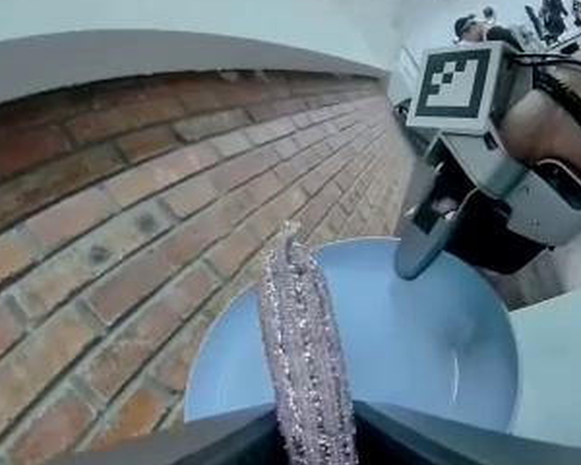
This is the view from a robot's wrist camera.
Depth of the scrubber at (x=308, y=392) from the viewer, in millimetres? 74 mm or so.
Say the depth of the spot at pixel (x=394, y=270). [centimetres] It's 25.3 cm away.
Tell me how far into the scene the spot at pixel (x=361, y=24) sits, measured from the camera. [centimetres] 230.9 cm, roughly.
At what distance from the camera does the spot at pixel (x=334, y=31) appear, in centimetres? I'd estimate 127.6 cm.
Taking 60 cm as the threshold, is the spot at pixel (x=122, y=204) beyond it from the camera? No.
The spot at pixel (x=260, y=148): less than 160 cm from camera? Yes.
